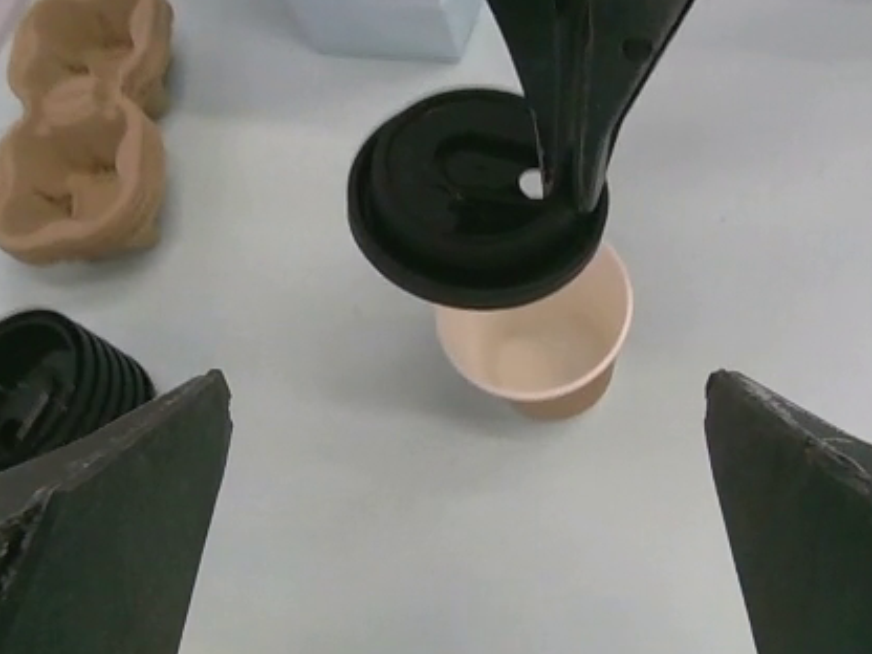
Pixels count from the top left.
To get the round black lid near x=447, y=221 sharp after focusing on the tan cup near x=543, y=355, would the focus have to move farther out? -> No.
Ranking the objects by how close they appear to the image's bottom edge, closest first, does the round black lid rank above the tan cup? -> No.
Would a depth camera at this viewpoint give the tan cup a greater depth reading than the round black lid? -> Yes.
